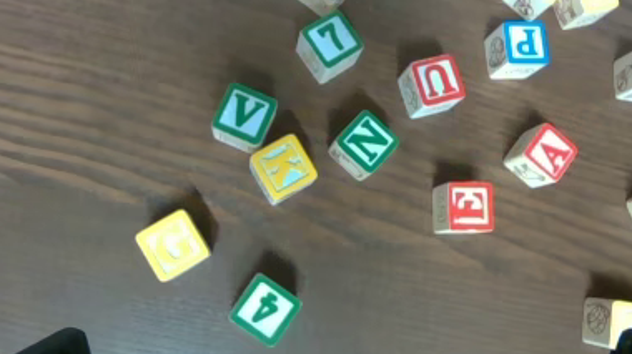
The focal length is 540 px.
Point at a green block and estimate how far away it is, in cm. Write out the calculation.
Position in the image: (266, 308)
Edge pixels: (243, 295), (289, 326)
Span in the image = √((289 - 243)² + (326 - 295)²) = 55 px
Actual span ≈ 3.1 cm
Distance from the camera = focal length × actual span / span in the image = 540 × 3.1 / 55 = 30.4 cm
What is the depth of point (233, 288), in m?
0.33
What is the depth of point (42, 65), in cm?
33.0
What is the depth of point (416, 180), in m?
0.36
